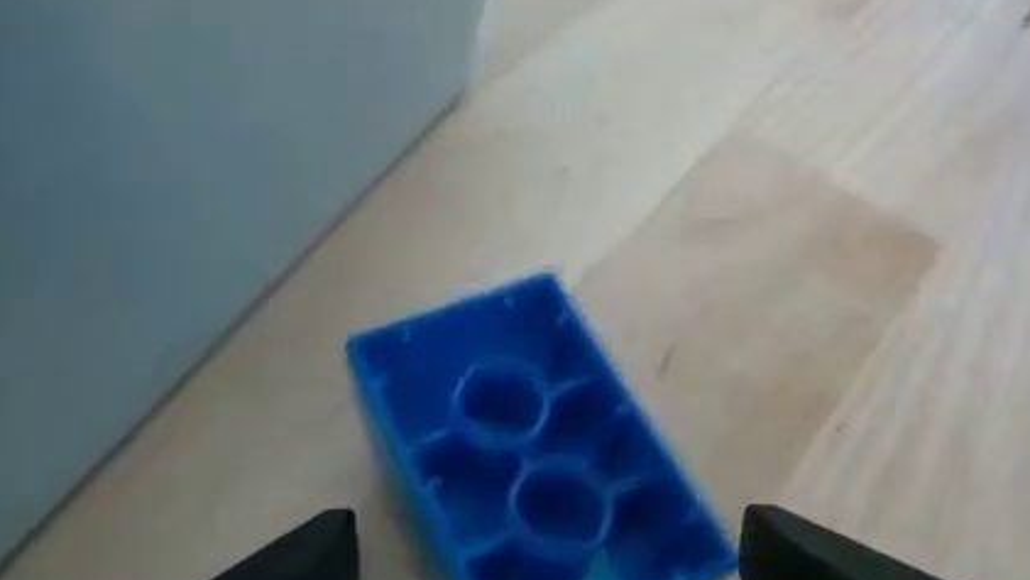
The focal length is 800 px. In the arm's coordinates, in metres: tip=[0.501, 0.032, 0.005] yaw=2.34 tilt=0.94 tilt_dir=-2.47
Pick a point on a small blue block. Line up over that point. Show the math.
Small blue block: at (539, 473)
Spot straight below the gripper: (544, 532)
Gap right in the image: about -0.004 m
Gap up in the image: about 0.001 m
Image right, in the arm's axes = (cos(yaw), sin(yaw)) = (cos(2.34), sin(2.34)) = (-0.696, 0.718)
Image up, in the arm's axes = (-sin(yaw), cos(yaw)) = (-0.718, -0.696)
Move = gap right * image right + gap up * image up = -0.004 * (-0.696, 0.718) + 0.001 * (-0.718, -0.696) = (0.002, -0.004) m
New position = tip + move = (0.501, 0.032) + (0.002, -0.004) = (0.503, 0.028) m
Length of the move = sqrt(0.002^2 + (-0.004)^2) = 0.004 m
Lined up before moving (within 0.02 m)? 0.004 < 0.02, so yes
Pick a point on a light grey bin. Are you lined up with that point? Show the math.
Light grey bin: at (50, 241)
Spot straight below the gripper: (544, 532)
Gap right in the image: about -0.059 m
Gap up in the image: about 0.012 m
Image right, in the arm's axes = (cos(yaw), sin(yaw)) = (cos(2.34), sin(2.34)) = (-0.696, 0.718)
Image up, in the arm's axes = (-sin(yaw), cos(yaw)) = (-0.718, -0.696)
Move = gap right * image right + gap up * image up = -0.059 * (-0.696, 0.718) + 0.012 * (-0.718, -0.696) = (0.032, -0.051) m
New position = tip + move = (0.501, 0.032) + (0.032, -0.051) = (0.533, -0.019) m
Length of the move = sqrt(0.032^2 + (-0.051)^2) = 0.060 m
Lined up (within 0.02 m)? 0.060 >= 0.02, so no
